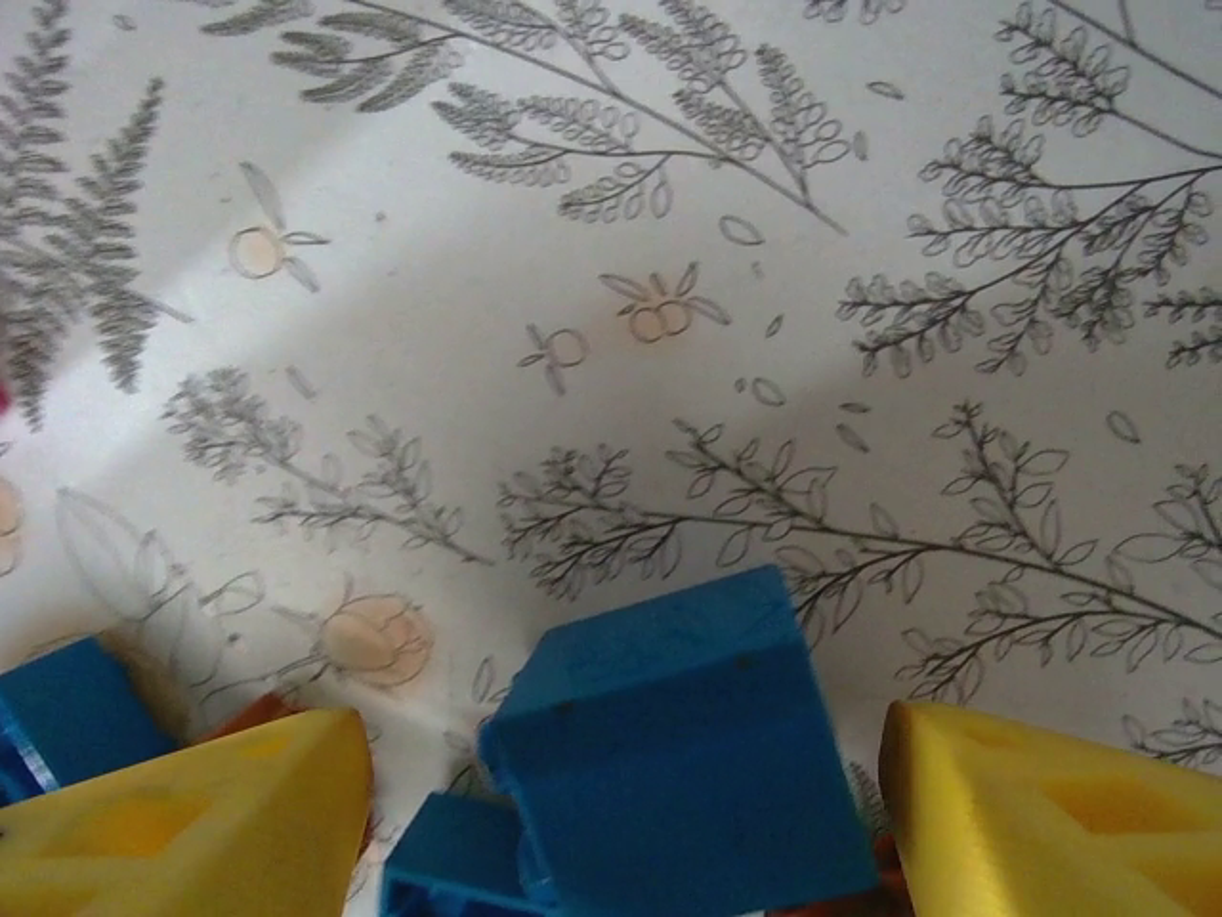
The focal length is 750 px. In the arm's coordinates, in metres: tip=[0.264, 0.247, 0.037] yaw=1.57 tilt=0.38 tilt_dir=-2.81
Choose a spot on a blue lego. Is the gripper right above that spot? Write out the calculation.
Blue lego: at (669, 755)
Going straight down, the gripper lands at: (626, 742)
Gap right in the picture ≈ 0.006 m
Gap up in the picture ≈ 0.001 m
Picture right, in the arm's axes = (cos(yaw), sin(yaw)) = (cos(1.57), sin(1.57)) = (0.001, 1.000)
Picture up, in the arm's axes = (-sin(yaw), cos(yaw)) = (-1.000, 0.001)
Move = gap right · picture right + gap up · picture up = 0.006 · (0.001, 1.000) + 0.001 · (-1.000, 0.001) = (-0.001, 0.006) m
Goal = tip + move = (0.264, 0.247) + (-0.001, 0.006) = (0.263, 0.253) m
Length of the move = √((-0.001)² + 0.006²) = 0.006 m
Lined up (within 0.02 m)? 0.006 < 0.02, so yes
